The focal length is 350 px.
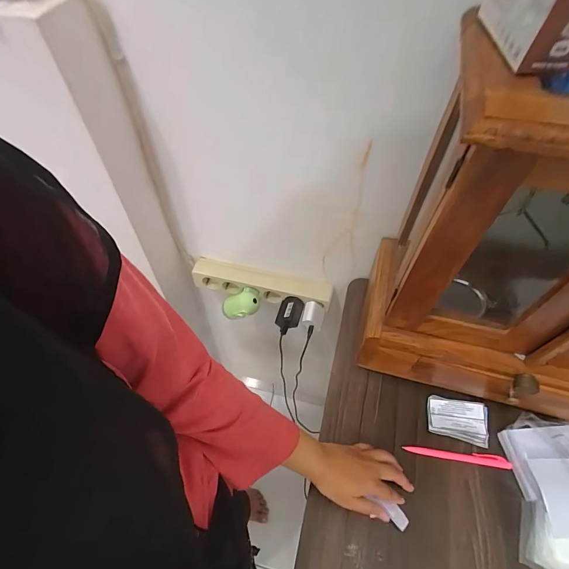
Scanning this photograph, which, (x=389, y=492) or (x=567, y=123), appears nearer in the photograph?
(x=567, y=123)

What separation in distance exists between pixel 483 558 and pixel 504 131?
464 mm

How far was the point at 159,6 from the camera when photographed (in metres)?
0.35

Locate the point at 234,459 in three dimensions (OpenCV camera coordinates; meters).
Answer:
(-0.056, 0.194, 0.363)

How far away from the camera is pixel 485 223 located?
11.94 inches

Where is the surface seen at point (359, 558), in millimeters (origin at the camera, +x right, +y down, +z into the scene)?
(90, 332, 401)

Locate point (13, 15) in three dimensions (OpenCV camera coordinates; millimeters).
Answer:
(-270, -264, 349)

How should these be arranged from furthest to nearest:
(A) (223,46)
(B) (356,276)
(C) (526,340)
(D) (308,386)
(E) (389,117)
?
(D) (308,386), (B) (356,276), (E) (389,117), (C) (526,340), (A) (223,46)

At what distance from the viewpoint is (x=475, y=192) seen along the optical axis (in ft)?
0.93

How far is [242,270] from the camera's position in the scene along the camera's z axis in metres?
0.72

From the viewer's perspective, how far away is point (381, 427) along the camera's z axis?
498mm

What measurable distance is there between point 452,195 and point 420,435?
0.35m

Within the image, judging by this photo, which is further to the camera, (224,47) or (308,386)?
(308,386)

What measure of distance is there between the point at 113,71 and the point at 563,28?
1.525 feet

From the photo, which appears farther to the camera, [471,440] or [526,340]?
[471,440]

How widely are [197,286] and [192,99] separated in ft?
1.20

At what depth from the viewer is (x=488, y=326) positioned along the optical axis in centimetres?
41.8

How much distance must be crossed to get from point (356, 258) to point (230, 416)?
402 millimetres

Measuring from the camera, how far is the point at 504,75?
25.1 centimetres

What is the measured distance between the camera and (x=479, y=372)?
0.46 m

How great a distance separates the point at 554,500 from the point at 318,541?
0.943 feet

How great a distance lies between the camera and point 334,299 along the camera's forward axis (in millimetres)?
741

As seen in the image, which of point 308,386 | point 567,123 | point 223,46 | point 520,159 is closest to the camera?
point 567,123
